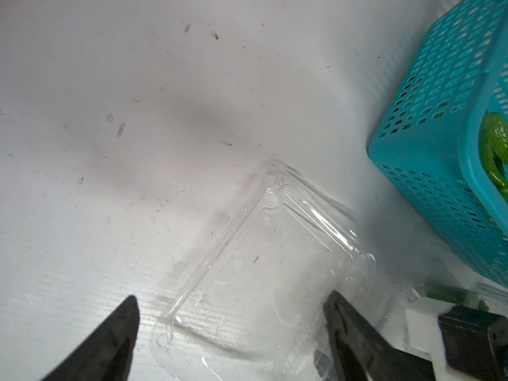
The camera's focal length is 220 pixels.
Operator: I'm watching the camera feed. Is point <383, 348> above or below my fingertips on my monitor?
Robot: below
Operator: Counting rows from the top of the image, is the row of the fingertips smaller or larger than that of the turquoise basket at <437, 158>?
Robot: larger
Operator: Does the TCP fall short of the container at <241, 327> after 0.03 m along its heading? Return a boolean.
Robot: true
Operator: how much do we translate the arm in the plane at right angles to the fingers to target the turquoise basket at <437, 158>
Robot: 0.165 m right and 0.025 m up
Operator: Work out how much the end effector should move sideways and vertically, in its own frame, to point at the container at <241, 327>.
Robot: 0.012 m right and 0.118 m down
